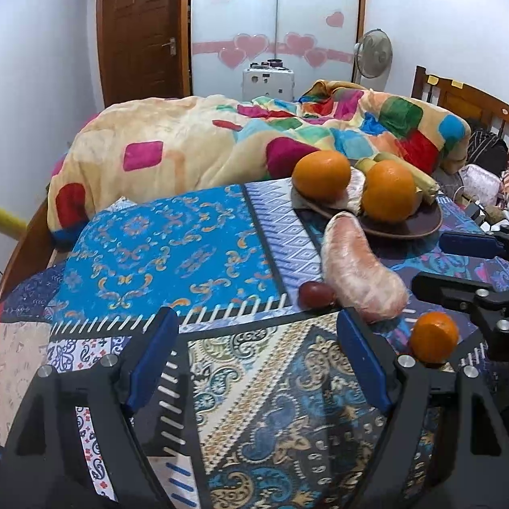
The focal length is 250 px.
Q1. For a loop over y counting down from height-1 in top-left-origin pixel coordinates, which is reached first, the fan or the peeled pomelo segment?
A1. the peeled pomelo segment

Q2. Is the fan closer to the image's left edge than to its right edge?
A2. no

Q3. If only the right half of the picture were kept, would the fan be cropped out?
A3. no

Q4. Hit the peeled pomelo segment sideways toward the farthest side edge of the frame. Which way is that, left or right?
A4. left

